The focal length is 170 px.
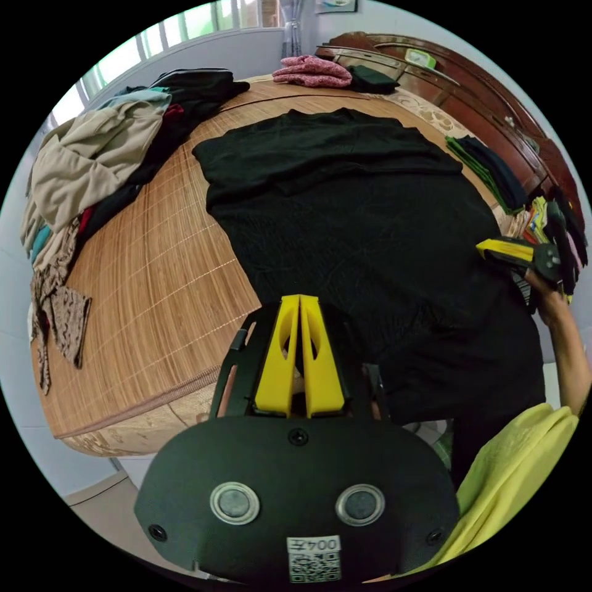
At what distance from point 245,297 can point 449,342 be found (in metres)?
0.282

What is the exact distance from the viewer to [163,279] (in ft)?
0.670

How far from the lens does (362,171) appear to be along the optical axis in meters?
0.238

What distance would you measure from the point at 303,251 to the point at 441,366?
0.243 m

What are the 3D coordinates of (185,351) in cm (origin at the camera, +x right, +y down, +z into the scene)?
(-13.7, 6.1, 18.0)

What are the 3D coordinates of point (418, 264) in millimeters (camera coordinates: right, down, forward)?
(168, -51, 205)

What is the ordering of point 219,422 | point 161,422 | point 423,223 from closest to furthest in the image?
point 219,422
point 161,422
point 423,223

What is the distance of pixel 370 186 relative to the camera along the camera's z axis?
0.235 metres

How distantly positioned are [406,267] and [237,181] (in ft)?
0.909

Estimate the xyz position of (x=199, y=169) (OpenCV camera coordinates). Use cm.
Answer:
(-21.1, -28.2, 27.1)

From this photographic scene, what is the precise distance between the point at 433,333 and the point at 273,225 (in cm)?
25.7

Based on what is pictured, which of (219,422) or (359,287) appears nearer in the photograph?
(219,422)

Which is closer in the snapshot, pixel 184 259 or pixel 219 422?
pixel 219 422

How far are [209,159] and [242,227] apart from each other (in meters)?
0.211

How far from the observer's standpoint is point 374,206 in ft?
0.741

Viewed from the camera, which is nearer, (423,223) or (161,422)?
(161,422)

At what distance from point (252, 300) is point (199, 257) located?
103 millimetres

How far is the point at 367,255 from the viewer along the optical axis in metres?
0.207

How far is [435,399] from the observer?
16.9 centimetres

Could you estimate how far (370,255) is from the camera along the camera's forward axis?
0.206 m

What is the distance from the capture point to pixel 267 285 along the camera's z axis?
20.1 centimetres

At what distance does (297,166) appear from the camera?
0.230 m

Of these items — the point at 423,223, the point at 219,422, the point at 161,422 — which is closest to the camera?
the point at 219,422
